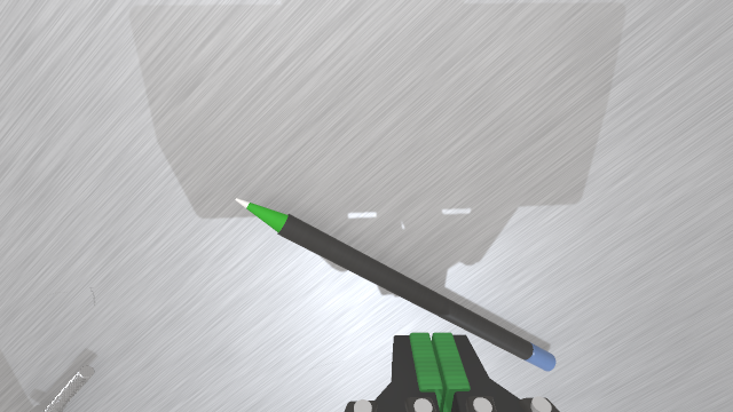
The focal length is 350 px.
Prompt: Order the surface at (584, 260) and the surface at (627, 13) by distance to the camera: which is closest?
Response: The surface at (627, 13)

Prompt: Not the pixel distance, the real one: how far is the bolt at (67, 391) from the pen at (399, 284)?
Response: Roughly 130 mm

Prompt: Camera-to-pen at (399, 284) range?
Response: Roughly 123 mm

Prompt: Is the surface at (375, 116) nearer the camera than the surface at (143, 322) is?
Response: Yes

Prompt: depth of the bolt at (67, 391)
Response: Roughly 131 mm

Prompt: Estimate how far from the lens the surface at (387, 317) is.
Response: Roughly 138 mm

